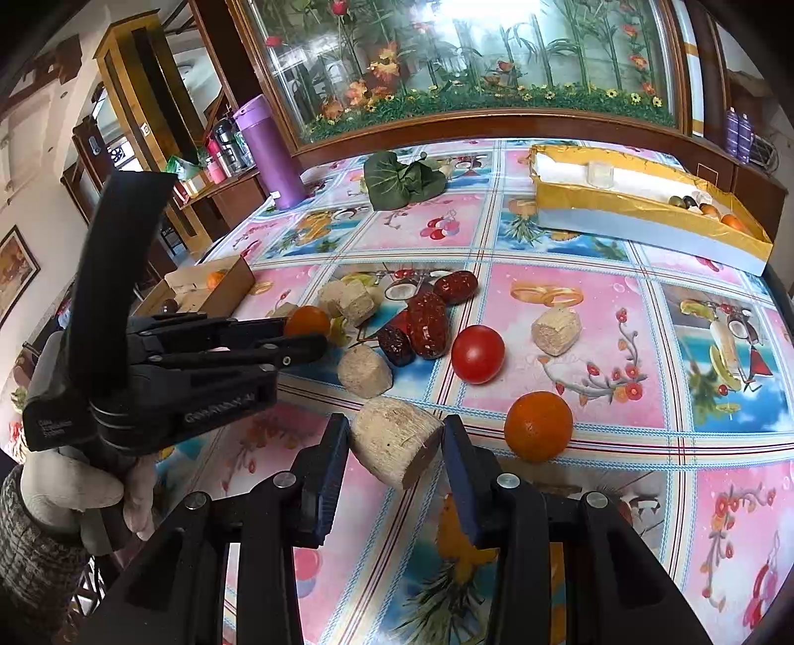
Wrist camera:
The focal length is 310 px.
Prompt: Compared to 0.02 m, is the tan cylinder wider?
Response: yes

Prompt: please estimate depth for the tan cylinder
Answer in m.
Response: 0.102

